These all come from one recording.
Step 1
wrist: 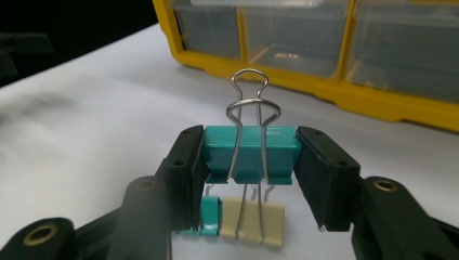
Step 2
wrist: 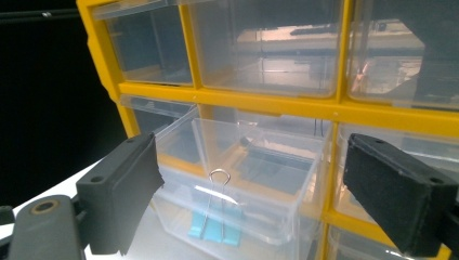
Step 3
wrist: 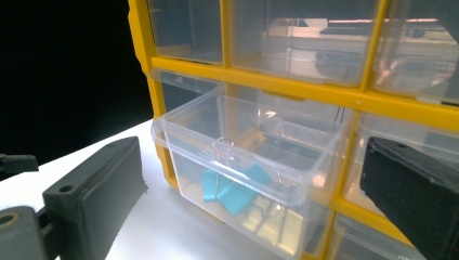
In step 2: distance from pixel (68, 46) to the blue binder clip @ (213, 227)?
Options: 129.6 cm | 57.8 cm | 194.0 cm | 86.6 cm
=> 129.6 cm
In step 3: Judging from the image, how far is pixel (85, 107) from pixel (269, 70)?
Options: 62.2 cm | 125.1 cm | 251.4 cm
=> 125.1 cm
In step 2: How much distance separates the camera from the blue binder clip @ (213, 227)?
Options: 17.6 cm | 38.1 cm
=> 17.6 cm
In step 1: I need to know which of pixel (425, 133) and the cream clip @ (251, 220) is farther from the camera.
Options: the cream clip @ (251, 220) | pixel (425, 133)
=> pixel (425, 133)
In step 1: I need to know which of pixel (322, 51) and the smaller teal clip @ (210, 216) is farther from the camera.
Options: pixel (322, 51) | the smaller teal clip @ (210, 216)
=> pixel (322, 51)
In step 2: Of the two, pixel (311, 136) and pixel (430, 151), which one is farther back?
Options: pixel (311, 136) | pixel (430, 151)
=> pixel (311, 136)
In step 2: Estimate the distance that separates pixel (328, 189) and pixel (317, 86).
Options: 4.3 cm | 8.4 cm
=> 8.4 cm
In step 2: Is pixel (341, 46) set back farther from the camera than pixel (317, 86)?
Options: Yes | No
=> No
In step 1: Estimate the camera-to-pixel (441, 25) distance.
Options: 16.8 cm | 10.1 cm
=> 16.8 cm
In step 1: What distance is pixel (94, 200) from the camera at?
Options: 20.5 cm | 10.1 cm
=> 20.5 cm
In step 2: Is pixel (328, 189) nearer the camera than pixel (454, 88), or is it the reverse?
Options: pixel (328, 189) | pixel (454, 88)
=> pixel (454, 88)
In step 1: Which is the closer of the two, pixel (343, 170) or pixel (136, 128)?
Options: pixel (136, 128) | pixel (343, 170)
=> pixel (343, 170)
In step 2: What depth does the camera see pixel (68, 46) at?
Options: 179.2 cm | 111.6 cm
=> 111.6 cm
